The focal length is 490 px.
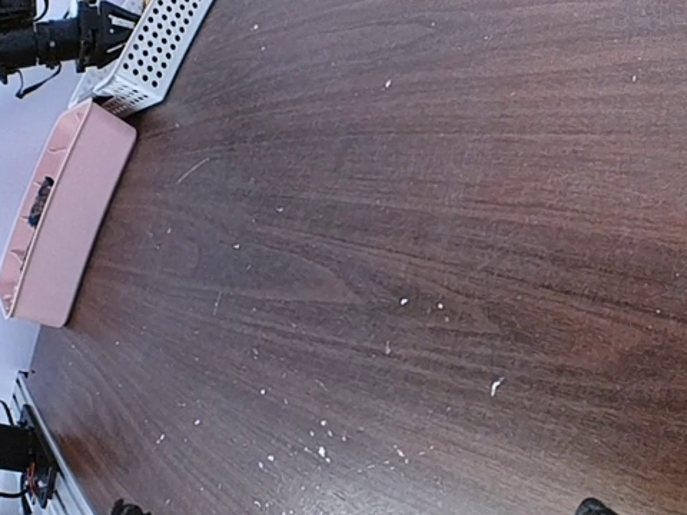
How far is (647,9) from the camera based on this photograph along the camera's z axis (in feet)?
0.653

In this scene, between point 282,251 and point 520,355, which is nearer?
point 520,355

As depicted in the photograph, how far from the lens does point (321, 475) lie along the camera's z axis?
0.783 ft

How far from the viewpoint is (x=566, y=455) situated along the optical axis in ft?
0.545

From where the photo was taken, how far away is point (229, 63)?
0.486 m

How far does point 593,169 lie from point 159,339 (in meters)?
0.349

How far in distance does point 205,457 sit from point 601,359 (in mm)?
257

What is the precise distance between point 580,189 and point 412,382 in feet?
0.391

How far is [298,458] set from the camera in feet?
0.829

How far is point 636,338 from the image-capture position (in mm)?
164

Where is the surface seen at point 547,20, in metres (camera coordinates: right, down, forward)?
(0.116, -0.137, 0.239)

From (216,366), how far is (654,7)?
1.153 feet

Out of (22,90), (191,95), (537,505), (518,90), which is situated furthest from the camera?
(22,90)

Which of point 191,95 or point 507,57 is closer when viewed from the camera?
point 507,57

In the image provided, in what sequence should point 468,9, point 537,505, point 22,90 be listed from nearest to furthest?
point 537,505, point 468,9, point 22,90

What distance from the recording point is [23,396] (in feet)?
2.111

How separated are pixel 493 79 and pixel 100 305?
0.466 metres

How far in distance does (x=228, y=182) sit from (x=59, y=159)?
452mm

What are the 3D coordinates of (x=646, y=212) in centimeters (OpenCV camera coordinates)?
(12.6, -2.0, 17.6)

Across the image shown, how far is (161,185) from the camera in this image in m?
0.492

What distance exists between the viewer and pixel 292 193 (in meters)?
0.333

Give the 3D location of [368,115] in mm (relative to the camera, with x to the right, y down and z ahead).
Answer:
(16, -93, 309)

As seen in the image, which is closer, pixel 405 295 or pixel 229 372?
pixel 405 295
